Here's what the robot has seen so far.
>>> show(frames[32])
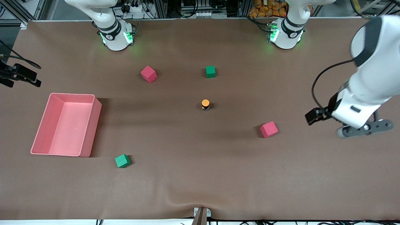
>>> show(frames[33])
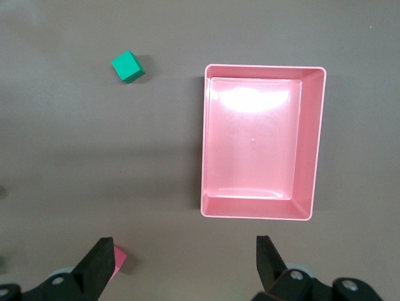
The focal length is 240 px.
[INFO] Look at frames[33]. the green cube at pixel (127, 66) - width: 2.1 inches
